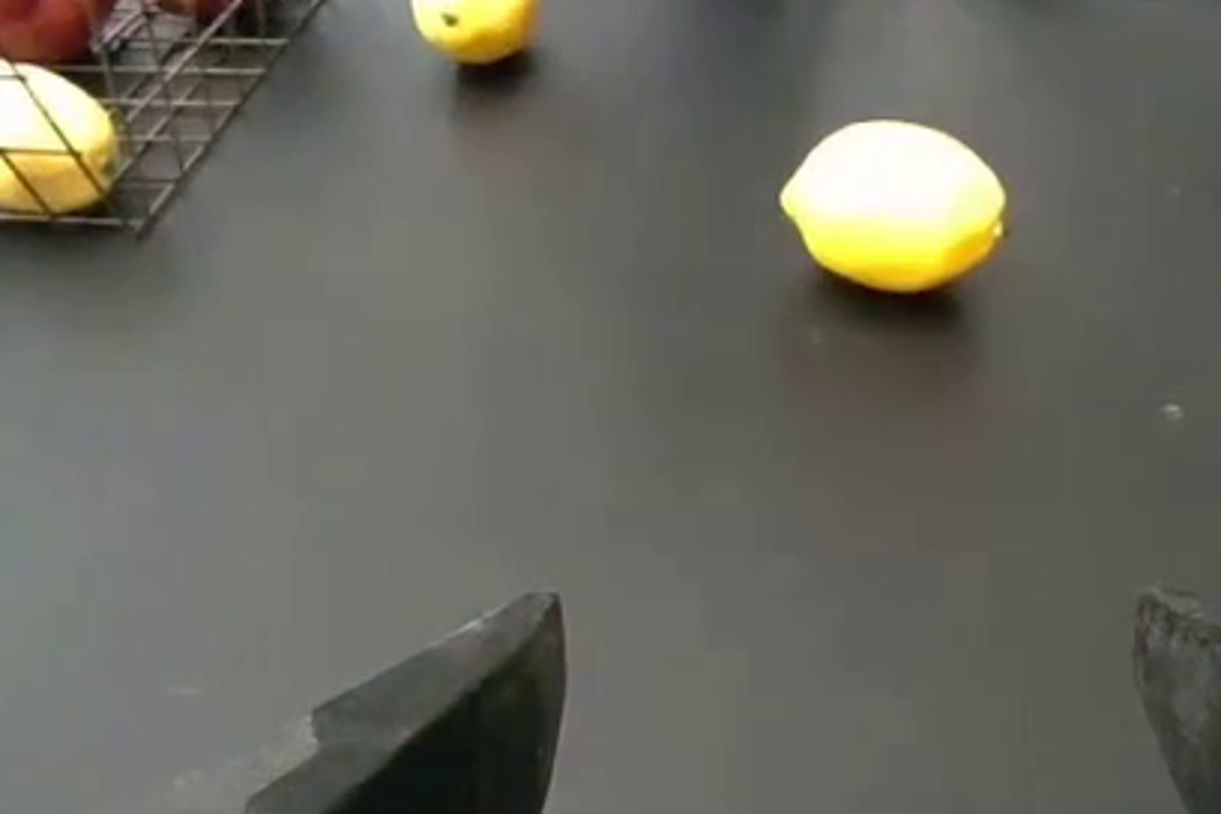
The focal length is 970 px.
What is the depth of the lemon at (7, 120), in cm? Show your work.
Actual span ~ 5.1 cm
Edges: (7, 61), (7, 210)
Apparent span = 210 - 61 = 149 px
Depth = focal length * actual span / apparent span = 970 * 5.1 / 149 = 33.2 cm
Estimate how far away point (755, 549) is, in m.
0.262
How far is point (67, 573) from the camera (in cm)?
25.2
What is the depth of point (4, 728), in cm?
22.3
